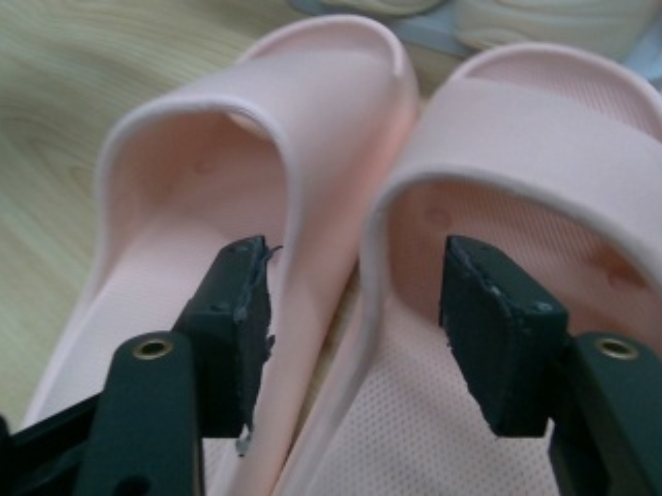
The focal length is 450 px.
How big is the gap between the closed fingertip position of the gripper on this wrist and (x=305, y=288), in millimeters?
48

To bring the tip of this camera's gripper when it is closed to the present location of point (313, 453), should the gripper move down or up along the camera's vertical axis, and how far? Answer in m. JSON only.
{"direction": "down", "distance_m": 0.062}

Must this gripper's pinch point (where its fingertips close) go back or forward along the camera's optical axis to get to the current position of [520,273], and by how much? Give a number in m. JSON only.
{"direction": "back", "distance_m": 0.028}

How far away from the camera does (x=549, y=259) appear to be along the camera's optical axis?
6.77 inches

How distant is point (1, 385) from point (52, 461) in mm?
165

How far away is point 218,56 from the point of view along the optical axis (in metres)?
0.29

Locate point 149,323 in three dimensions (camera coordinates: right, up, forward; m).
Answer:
(-0.073, -0.031, 0.179)

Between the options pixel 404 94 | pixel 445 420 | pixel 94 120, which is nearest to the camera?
pixel 445 420

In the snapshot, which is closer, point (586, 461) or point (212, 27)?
point (586, 461)

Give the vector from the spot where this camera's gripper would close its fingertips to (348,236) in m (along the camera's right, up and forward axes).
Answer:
(0.001, 0.013, 0.064)

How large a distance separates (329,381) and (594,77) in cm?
15.4

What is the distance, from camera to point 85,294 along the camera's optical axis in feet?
0.63

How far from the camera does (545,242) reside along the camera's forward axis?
174mm

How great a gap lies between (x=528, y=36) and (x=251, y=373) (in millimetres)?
190

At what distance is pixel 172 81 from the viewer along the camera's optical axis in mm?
284

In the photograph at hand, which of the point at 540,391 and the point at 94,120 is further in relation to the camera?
the point at 94,120

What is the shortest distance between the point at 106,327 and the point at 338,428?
4.03 inches

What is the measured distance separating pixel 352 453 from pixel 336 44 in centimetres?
17.9

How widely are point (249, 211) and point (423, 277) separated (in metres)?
0.08

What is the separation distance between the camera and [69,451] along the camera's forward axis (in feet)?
0.20

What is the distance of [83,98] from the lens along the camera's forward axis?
290 mm

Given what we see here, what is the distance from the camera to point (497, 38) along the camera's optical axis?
204 millimetres

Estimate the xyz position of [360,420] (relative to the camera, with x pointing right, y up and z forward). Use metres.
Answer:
(0.010, -0.060, 0.156)

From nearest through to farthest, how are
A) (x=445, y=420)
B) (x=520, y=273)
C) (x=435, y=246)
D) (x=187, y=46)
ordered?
(x=520, y=273) < (x=445, y=420) < (x=435, y=246) < (x=187, y=46)

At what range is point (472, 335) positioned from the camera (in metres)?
0.09

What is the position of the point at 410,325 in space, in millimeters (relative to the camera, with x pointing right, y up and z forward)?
(30, -30, 172)

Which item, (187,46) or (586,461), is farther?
(187,46)
